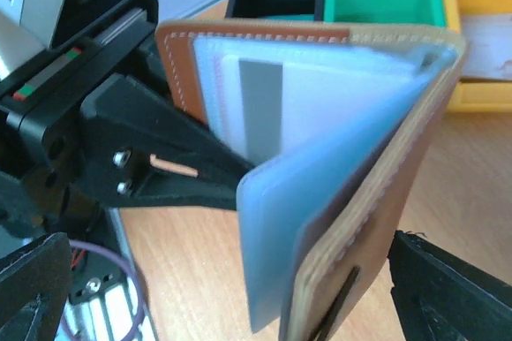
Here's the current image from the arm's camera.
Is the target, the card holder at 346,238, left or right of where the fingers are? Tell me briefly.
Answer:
Hmm, right.
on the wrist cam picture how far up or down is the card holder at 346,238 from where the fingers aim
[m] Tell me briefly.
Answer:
I'd say 0.029 m up.
